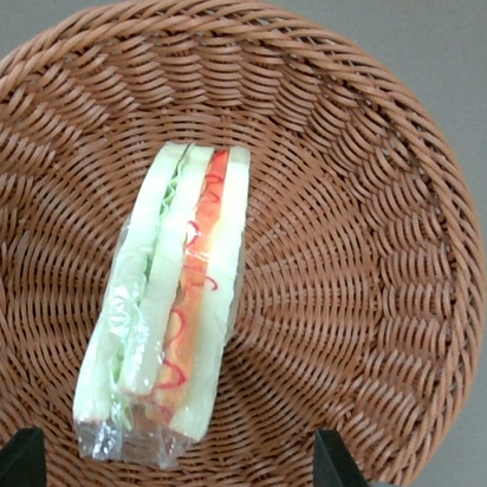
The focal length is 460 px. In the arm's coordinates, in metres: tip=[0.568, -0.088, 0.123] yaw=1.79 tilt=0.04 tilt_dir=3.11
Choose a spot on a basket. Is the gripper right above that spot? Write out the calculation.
Basket: pixel (357, 339)
Where the gripper would land: (183, 436)
Offset right in the picture ≈ 0.097 m
Offset up in the picture ≈ 0.008 m
Picture right, in the arm's axes = (cos(yaw), sin(yaw)) = (cos(1.79), sin(1.79)) = (-0.217, 0.976)
Picture up, in the arm's axes = (-sin(yaw), cos(yaw)) = (-0.976, -0.217)
Move = offset right × picture right + offset up × picture up = 0.097 × (-0.217, 0.976) + 0.008 × (-0.976, -0.217) = (-0.029, 0.093) m
Target = tip + move = (0.568, -0.088) + (-0.029, 0.093) = (0.539, 0.005) m
Length of the move = √((-0.029)² + 0.093²) = 0.097 m
Lined up (within 0.02 m)? 0.097 ≥ 0.02, so no
